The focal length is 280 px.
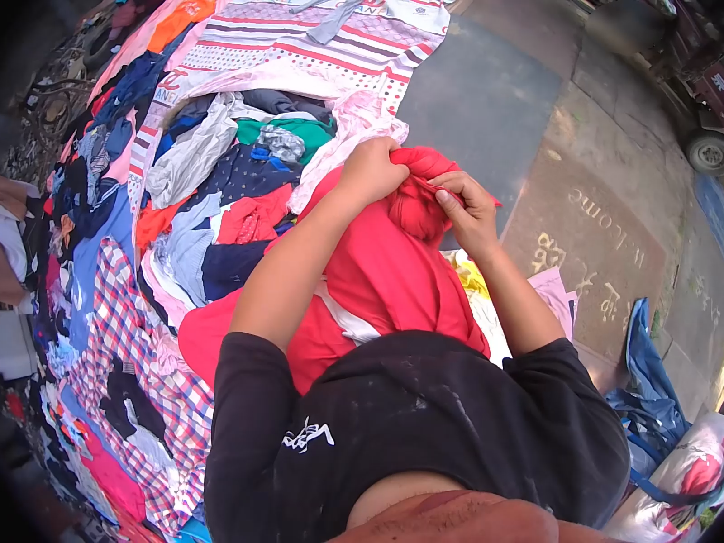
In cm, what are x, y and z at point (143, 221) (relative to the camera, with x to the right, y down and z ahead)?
(-81.5, -17.1, 78.3)

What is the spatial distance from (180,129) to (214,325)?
836 millimetres

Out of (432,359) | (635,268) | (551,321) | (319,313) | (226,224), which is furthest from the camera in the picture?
(635,268)

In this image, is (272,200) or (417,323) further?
(272,200)

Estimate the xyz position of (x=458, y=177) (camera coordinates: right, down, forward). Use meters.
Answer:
(0.130, -0.127, 0.345)

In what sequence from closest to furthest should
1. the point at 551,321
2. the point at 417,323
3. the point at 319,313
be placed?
the point at 551,321 → the point at 417,323 → the point at 319,313

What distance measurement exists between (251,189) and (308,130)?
0.804 feet

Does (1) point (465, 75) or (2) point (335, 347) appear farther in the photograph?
(1) point (465, 75)

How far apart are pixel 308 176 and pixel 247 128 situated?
30.6cm

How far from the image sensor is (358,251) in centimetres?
44.0

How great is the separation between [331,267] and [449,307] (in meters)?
0.218

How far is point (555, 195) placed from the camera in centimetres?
85.1

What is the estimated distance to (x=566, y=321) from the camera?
0.818 metres

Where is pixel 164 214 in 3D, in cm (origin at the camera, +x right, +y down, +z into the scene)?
(-65.7, -17.6, 73.7)

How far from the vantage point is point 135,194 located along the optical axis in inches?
37.97

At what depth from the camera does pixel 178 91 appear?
0.956 metres

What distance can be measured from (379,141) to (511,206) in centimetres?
73.7

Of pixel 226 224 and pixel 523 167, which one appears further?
pixel 523 167

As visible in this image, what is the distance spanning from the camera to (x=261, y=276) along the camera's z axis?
0.326 meters

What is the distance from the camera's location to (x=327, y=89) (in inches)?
31.50

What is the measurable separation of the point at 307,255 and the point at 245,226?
0.423 meters

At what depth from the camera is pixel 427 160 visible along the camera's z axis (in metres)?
0.379

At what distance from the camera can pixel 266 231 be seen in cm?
67.2
